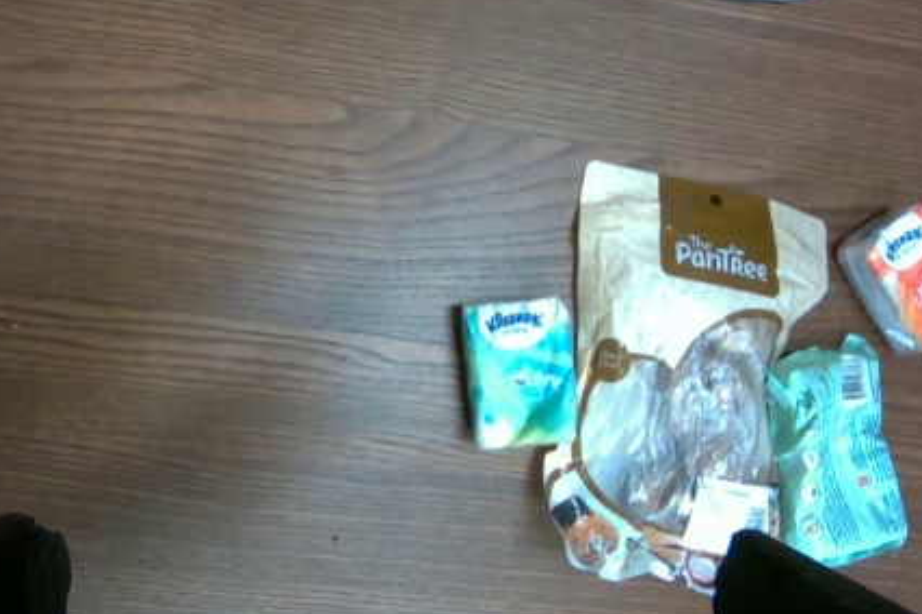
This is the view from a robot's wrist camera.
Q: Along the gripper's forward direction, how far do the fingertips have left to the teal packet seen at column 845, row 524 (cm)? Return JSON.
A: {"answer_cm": 22.4}
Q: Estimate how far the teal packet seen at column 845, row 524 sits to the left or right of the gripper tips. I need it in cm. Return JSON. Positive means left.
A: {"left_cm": -25.5}
